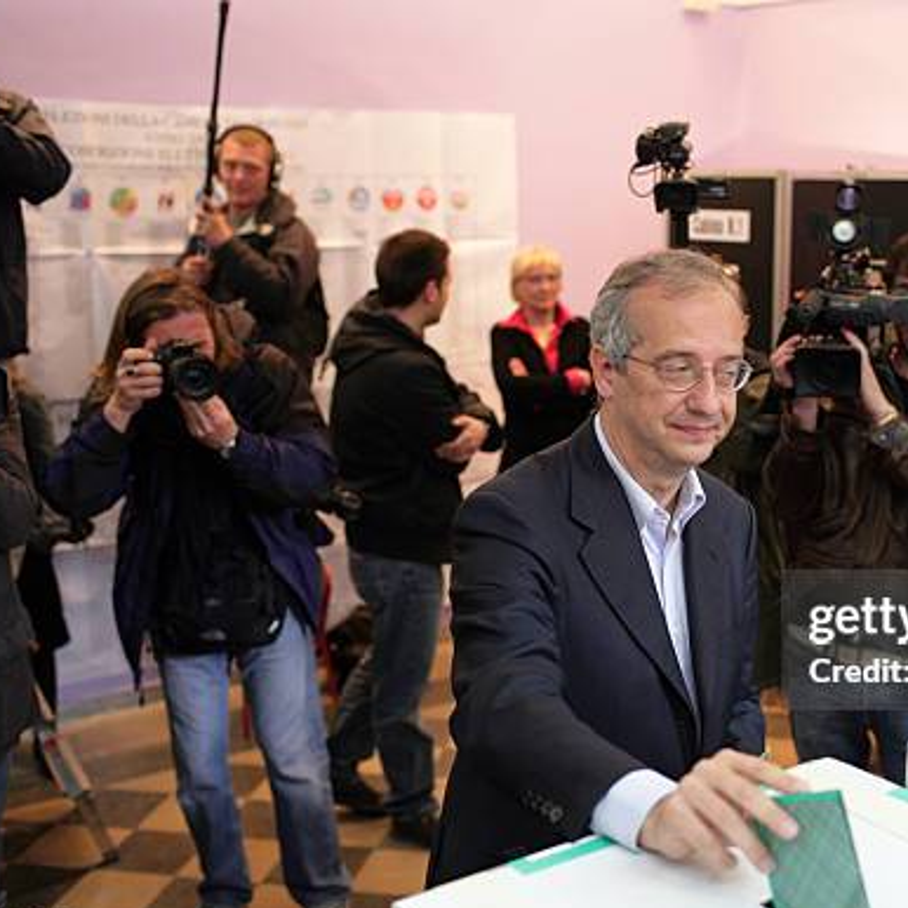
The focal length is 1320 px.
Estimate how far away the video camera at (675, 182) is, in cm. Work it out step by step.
Edges: (634, 150), (692, 242)
Actual size ≈ 22.8 cm
Apparent size = sqrt((692 - 634)^2 + (242 - 150)^2) = 109 px
Depth = focal length * actual size / apparent size = 1320 * 22.8 / 109 = 276.1 cm
